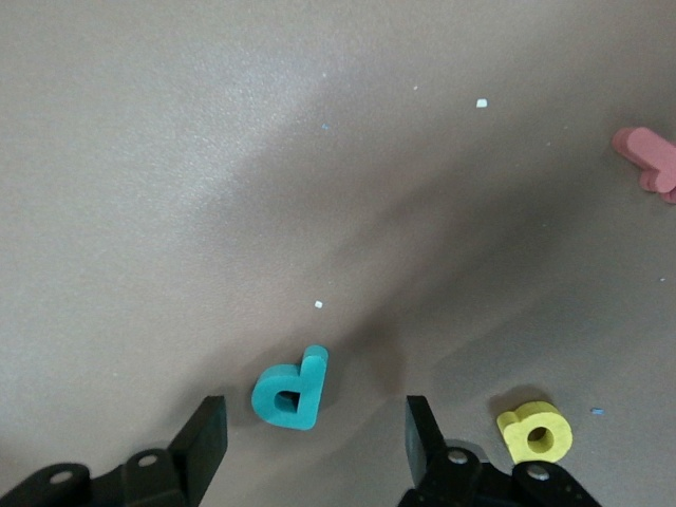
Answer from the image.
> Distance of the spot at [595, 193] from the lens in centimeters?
approx. 14.2cm
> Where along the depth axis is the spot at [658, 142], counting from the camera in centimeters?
approx. 13.2cm
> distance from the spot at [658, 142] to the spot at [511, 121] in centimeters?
approx. 4.7cm
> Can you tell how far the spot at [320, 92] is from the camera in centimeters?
approx. 13.3cm
